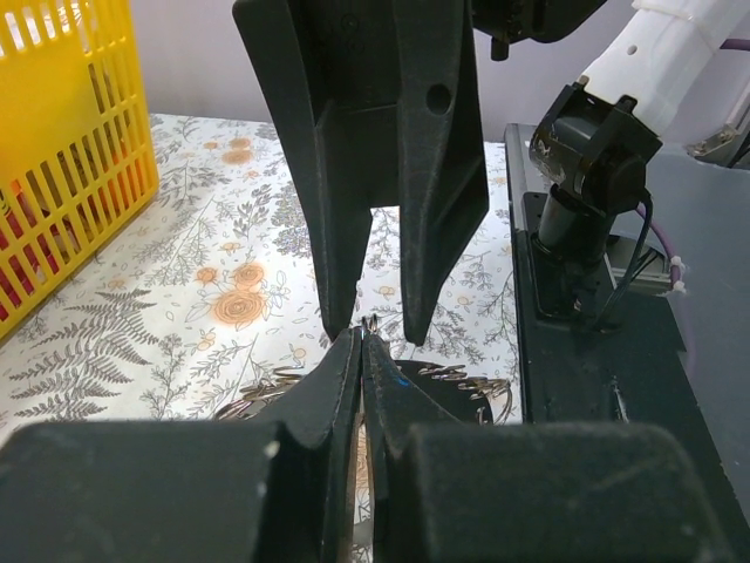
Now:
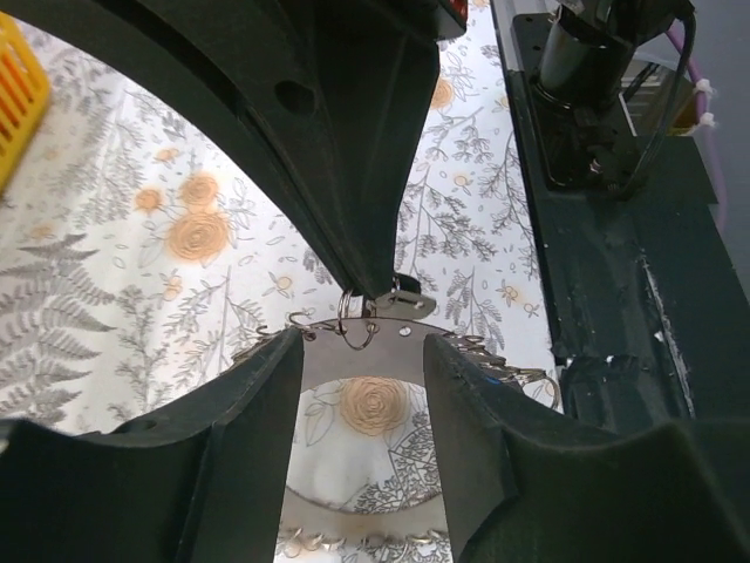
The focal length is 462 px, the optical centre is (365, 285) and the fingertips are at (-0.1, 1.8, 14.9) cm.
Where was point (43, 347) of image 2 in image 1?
[89, 368]
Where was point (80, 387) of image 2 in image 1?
[107, 404]
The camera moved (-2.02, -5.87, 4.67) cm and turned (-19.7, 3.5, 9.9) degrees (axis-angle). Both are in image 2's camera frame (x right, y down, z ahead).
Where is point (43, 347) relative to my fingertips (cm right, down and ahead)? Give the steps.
Match in image 1: (89, 368)
Lens distortion: small
Without the rotation = (89, 368) rotated by (19.7, -3.5, -9.9) degrees = (60, 258)
Parallax in y = 258 - 347 = -89 px
Pixels from centre = 258 - 285 = -27 px
Depth = (focal length × move down - pixels from centre × move ahead) / parallax = (462 × (-5.87) - (-27) × 4.67) / (-89) = (-2711.94 - (-126.09)) / (-89) = -2585.85 / (-89) = 29.1 cm
Right of the camera ≈ -20.6 cm
Down from the camera ≈ 4.0 cm
Offset = (right, down, depth) - fingertips = (-20.6, 4.0, 29.1) - (-0.1, 1.8, 14.9) = (-20.5, 2.2, 14.2) cm
Between the fingers? no
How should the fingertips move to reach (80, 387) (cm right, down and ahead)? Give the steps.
Match in image 1: (107, 404)
Lens distortion: small
Without the rotation = (107, 404) rotated by (19.7, -3.5, -9.9) degrees = (92, 289)
Parallax in y = 289 - 387 = -98 px
Pixels from centre = 289 - 285 = 4 px
Depth = (focal length × move down - pixels from centre × move ahead) / parallax = (462 × (-5.87) - 4 × 4.67) / (-98) = (-2711.94 - 18.68) / (-98) = -2730.62 / (-98) = 27.9 cm
Right of the camera ≈ -17.5 cm
Down from the camera ≈ 6.2 cm
Offset = (right, down, depth) - fingertips = (-17.5, 6.2, 27.9) - (-0.1, 1.8, 14.9) = (-17.4, 4.4, 13.0) cm
Between the fingers? no
